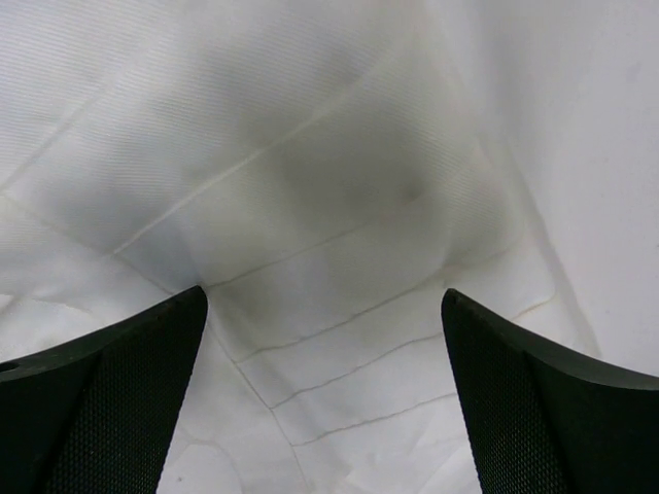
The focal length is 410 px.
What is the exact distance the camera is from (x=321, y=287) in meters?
0.163

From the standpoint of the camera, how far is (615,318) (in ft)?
0.729

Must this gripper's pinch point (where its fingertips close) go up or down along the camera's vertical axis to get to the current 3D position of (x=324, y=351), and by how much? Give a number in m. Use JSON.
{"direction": "down", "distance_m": 0.030}

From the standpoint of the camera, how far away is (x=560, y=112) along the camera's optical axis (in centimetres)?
15.0

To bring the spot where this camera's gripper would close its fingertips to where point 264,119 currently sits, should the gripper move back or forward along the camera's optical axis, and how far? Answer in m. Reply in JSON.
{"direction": "back", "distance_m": 0.022}

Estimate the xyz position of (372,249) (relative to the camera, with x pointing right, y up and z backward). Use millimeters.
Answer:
(13, -2, -157)

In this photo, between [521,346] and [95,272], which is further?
[95,272]

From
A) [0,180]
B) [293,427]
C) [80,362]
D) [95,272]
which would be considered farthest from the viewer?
[293,427]

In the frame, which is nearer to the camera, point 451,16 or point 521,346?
point 521,346

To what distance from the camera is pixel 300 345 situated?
0.590ft

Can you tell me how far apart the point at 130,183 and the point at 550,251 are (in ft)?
0.575

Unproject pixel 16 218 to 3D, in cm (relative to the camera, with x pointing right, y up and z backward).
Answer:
(-10.6, 0.8, -13.2)

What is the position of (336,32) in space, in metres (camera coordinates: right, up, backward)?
(-0.001, 0.064, -0.121)

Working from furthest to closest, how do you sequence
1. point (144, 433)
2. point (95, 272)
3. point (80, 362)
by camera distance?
1. point (95, 272)
2. point (144, 433)
3. point (80, 362)

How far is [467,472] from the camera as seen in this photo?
0.965 feet

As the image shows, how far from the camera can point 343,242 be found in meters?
0.153

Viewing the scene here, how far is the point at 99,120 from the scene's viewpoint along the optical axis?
0.122m

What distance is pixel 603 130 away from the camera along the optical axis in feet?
0.515

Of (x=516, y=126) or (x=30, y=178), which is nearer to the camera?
(x=30, y=178)

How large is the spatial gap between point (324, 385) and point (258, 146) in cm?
12.6

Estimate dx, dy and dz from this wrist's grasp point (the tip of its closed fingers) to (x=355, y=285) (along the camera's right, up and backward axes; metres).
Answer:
(0.013, 0.002, -0.017)

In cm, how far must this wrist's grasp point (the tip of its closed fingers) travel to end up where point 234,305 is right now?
3.8

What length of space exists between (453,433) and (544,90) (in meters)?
0.213

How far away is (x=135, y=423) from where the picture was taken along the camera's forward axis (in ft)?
0.318

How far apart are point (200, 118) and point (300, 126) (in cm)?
3.1

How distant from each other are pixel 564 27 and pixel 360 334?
141 millimetres

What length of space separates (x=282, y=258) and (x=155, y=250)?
46 mm
